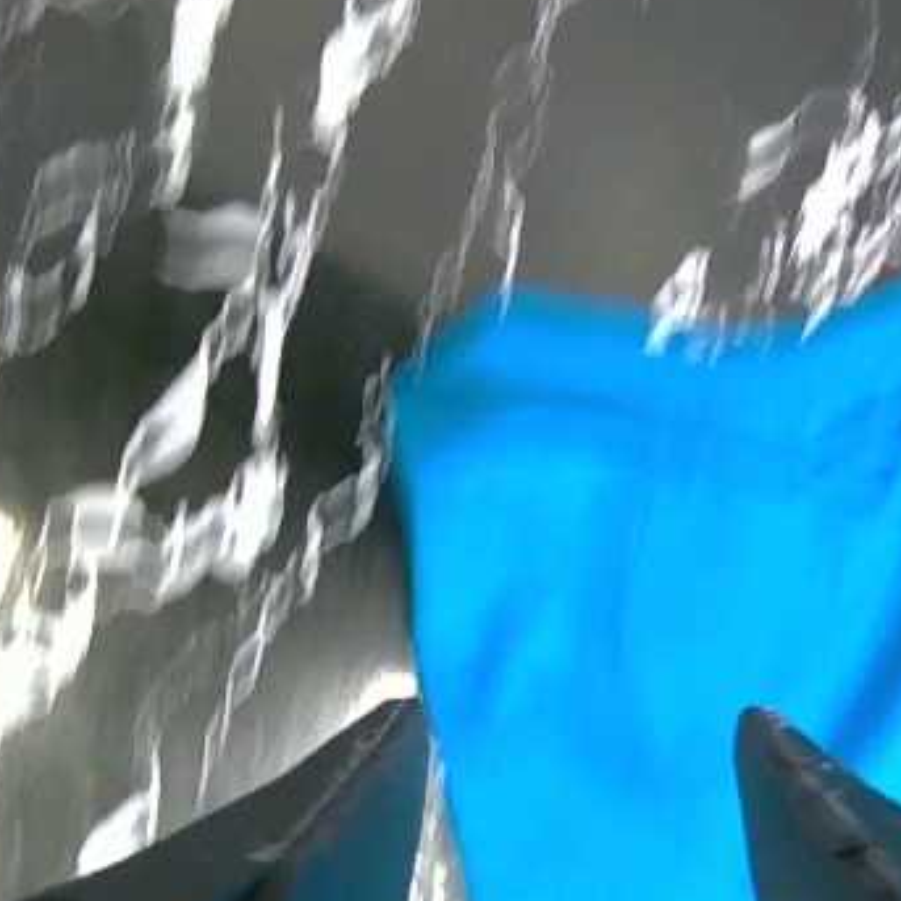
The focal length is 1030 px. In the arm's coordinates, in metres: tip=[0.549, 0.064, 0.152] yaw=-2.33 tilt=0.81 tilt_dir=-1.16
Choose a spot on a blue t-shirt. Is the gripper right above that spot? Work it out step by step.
Blue t-shirt: pixel (778, 644)
Spot straight below the gripper: (395, 607)
Error right in the picture ~ 0.113 m
Error up in the picture ~ -0.016 m
Picture right, in the arm's axes = (cos(yaw), sin(yaw)) = (cos(-2.33), sin(-2.33)) = (-0.688, -0.725)
Picture up, in the arm's axes = (-sin(yaw), cos(yaw)) = (0.725, -0.688)
Move = error right * picture right + error up * picture up = 0.113 * (-0.688, -0.725) + (-0.016) * (0.725, -0.688) = (-0.089, -0.071) m
New position = tip + move = (0.549, 0.064) + (-0.089, -0.071) = (0.460, -0.007) m
Distance to move = sqrt((-0.089)**2 + (-0.071)**2) = 0.114 m
Lined up (within 0.02 m)? 0.114 >= 0.02, so no
